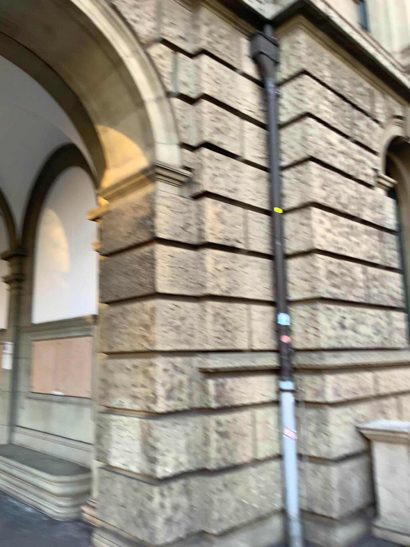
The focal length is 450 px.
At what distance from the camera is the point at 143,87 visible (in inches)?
171

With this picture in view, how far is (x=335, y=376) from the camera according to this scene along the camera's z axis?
447cm

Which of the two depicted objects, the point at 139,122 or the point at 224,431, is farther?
the point at 139,122

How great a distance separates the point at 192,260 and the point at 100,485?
7.47 feet

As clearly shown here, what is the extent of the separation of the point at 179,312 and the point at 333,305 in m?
1.65

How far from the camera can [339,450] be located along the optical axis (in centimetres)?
430

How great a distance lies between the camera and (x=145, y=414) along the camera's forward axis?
387cm

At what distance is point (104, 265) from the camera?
4562mm

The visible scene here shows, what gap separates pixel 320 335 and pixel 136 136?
2.69 m

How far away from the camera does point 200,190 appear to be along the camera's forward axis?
14.6 ft

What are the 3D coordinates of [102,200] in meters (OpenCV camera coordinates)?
(-1.08, -0.71, 4.82)

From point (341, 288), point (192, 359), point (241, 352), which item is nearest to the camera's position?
point (192, 359)

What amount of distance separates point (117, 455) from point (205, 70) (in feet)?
12.8

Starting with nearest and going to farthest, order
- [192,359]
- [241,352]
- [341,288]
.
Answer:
[192,359], [241,352], [341,288]

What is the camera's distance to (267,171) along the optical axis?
4.98m

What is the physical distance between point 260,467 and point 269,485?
0.67ft

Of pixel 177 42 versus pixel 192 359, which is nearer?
pixel 192 359

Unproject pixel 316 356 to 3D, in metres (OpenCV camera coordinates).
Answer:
(1.11, 0.88, 4.47)

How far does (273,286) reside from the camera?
477 cm

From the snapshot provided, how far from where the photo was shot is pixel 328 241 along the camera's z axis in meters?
4.76

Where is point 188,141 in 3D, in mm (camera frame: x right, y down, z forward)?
(-161, -1262, 4504)

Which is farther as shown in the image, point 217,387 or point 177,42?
point 177,42

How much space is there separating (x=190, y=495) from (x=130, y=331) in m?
1.49
